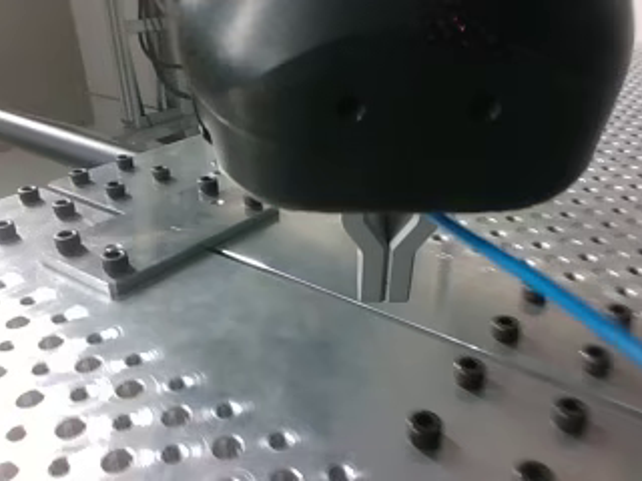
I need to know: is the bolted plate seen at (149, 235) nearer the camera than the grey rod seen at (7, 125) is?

yes

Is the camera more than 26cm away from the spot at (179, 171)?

yes

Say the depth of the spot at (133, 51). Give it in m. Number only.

2.112

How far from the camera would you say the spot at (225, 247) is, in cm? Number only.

26.8

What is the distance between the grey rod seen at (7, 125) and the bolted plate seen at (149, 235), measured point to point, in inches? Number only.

13.5

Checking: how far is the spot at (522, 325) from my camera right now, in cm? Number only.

21.6

